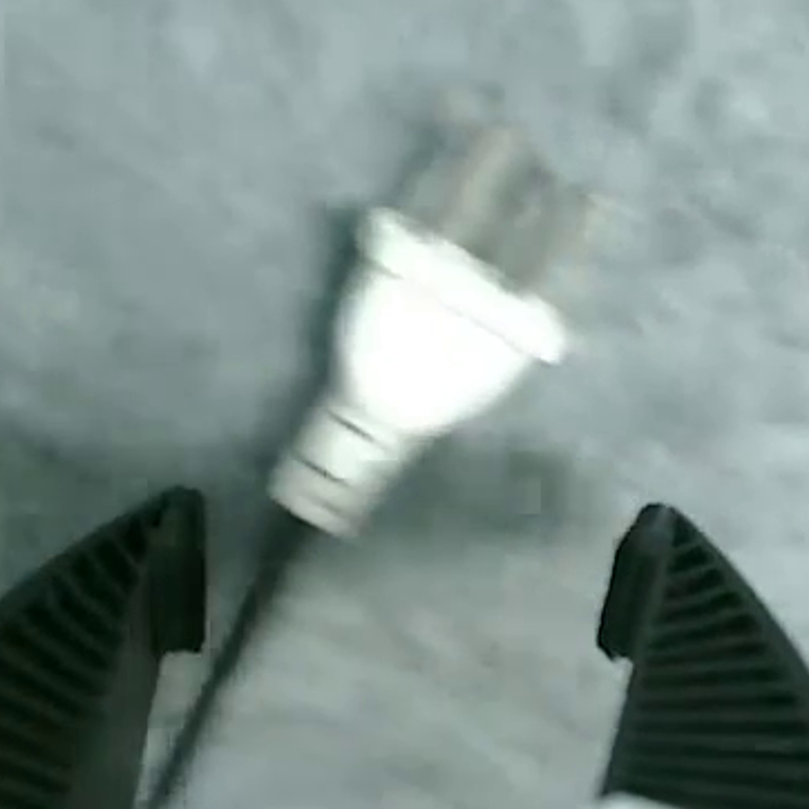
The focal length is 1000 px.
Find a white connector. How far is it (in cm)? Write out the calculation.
Pixel: (441, 325)
Endpoints: (304, 422), (575, 193)
Size in pixels = √((575 − 304)² + (422 − 193)²) = 355 px
Physical size ≈ 4.5 cm
Distance from the camera = focal length × physical size ÷ size in pixels = 1000 × 4.5 ÷ 355 = 12.7 cm
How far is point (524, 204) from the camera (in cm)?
12.0
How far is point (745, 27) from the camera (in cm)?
11.1
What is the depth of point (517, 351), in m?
0.12
